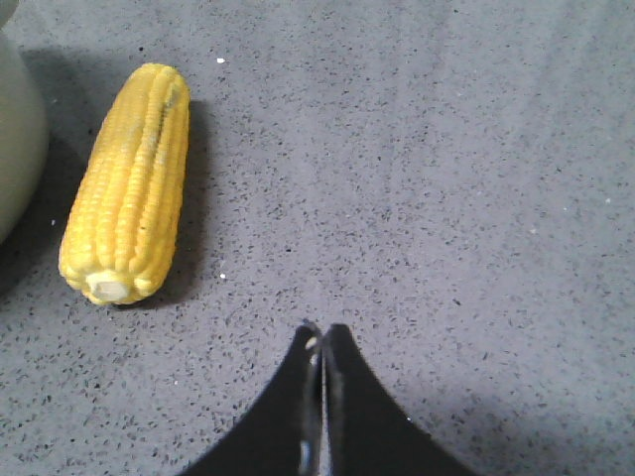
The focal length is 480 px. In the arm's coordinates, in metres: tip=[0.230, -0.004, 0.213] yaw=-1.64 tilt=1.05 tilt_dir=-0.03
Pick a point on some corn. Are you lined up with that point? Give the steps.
Corn: at (117, 247)
Going straight down, the gripper lands at: (342, 466)
Gap right in the picture ≈ -0.091 m
Gap up in the picture ≈ 0.079 m
Picture right, in the arm's axes = (cos(yaw), sin(yaw)) = (cos(-1.64), sin(-1.64)) = (-0.069, -0.998)
Picture up, in the arm's axes = (-sin(yaw), cos(yaw)) = (0.998, -0.069)
Move = gap right * picture right + gap up * picture up = -0.091 * (-0.069, -0.998) + 0.079 * (0.998, -0.069) = (0.085, 0.085) m
Target = tip + move = (0.230, -0.004) + (0.085, 0.085) = (0.315, 0.081) m
Distance to move = sqrt(0.085^2 + 0.085^2) = 0.120 m
Lined up (within 0.02 m)? 0.120 >= 0.02, so no
